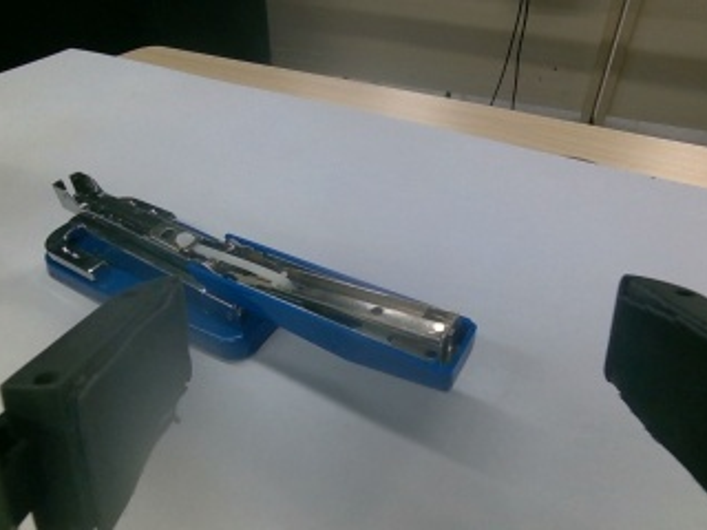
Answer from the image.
Q: what's the real distance point <173, 480> to point <476, 73>
A: About 1421 millimetres.
Q: Estimate the true distance between point <502, 323> and point <177, 319>.
A: About 149 millimetres.
Q: Okay, point <177, 319> versus point <502, 323>: which one's closer to the camera?
A: Point <177, 319>.
Q: Any idea how far point <659, 199> is from point <584, 104>?
A: About 1204 millimetres.
